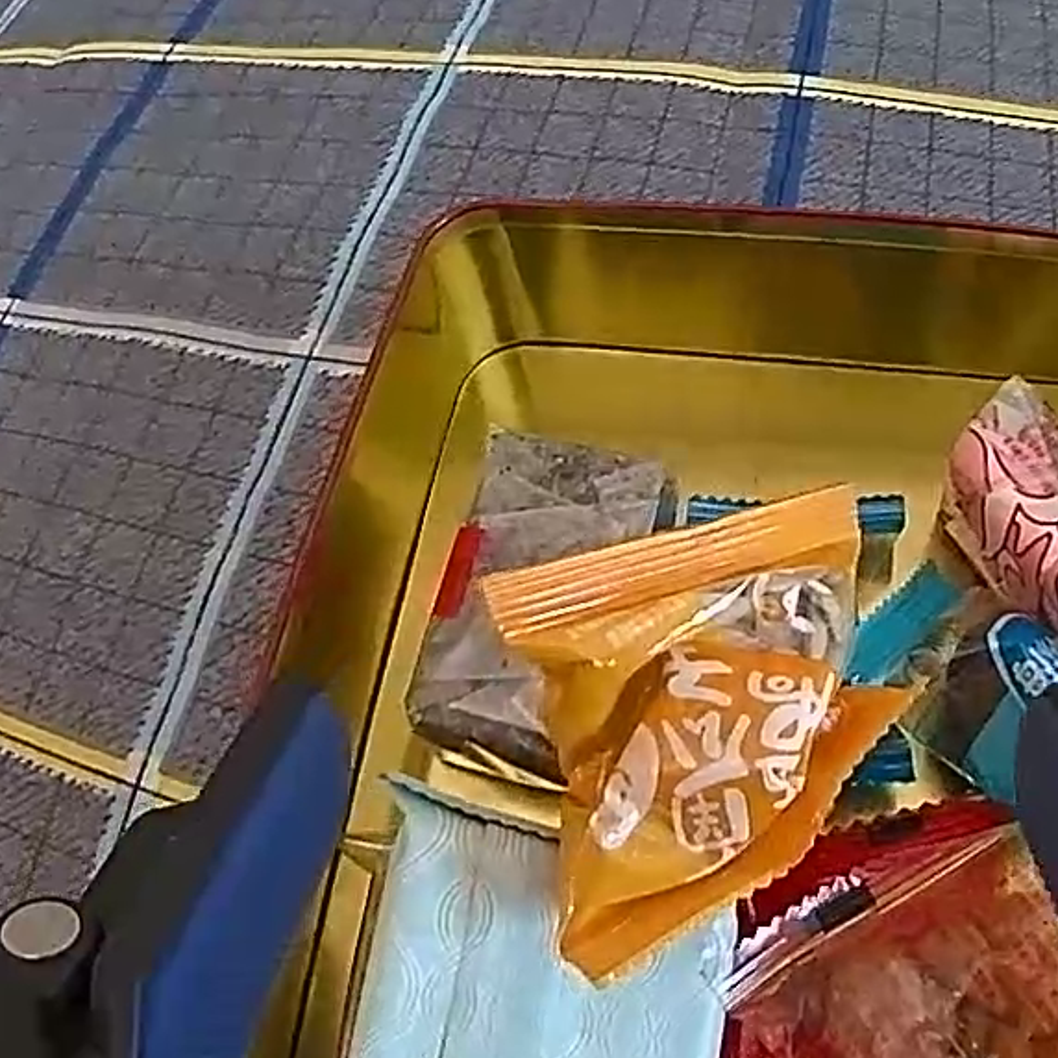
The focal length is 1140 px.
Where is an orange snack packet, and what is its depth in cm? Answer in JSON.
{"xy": [703, 718], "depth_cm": 15.4}
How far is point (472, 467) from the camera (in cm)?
23.5
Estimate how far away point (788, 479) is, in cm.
23.6
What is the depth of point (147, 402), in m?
0.26
